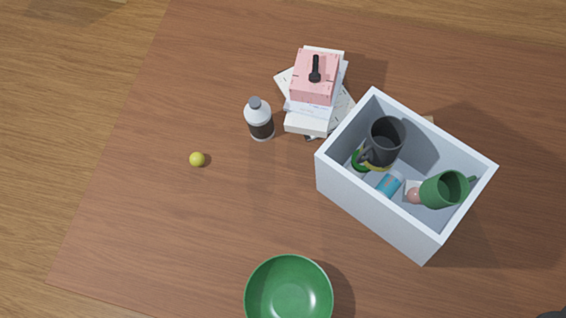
Looking through the camera, the ball at <413, 195> is about 108.1 cm away.
The spot at <28, 53> lies at a distance from the bolt at <314, 74> of about 164.0 cm.
Checking the spot at <28, 53> against the bolt at <314, 74>, the one with less depth is the bolt at <314, 74>.
The photo places the mug at <385, 137> at a depth of 111.1 cm.
Looking through the camera, the spot at <425, 259> is about 104.7 cm away.
Of the pair the spot at <22, 12> and the spot at <416, 246>, the one farther out is the spot at <22, 12>.
The camera is separated from the spot at <321, 182> by 113.1 cm.
